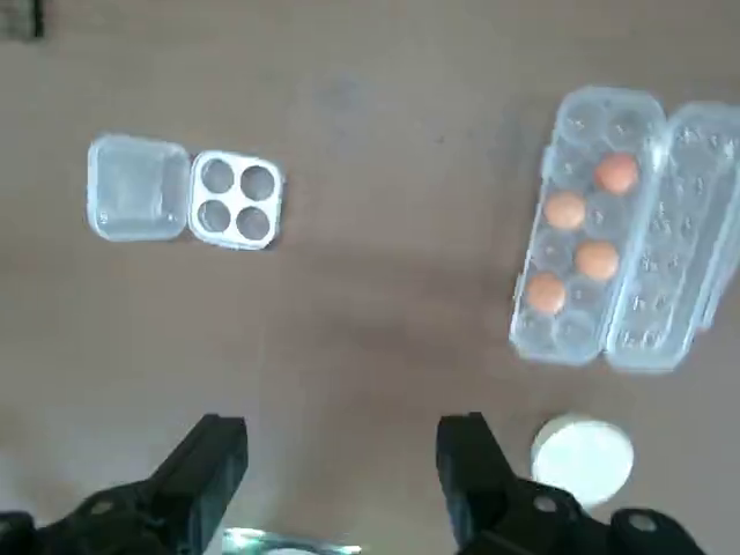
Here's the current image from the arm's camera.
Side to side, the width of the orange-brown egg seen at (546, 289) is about 43mm.
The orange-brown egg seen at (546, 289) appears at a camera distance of 518mm.
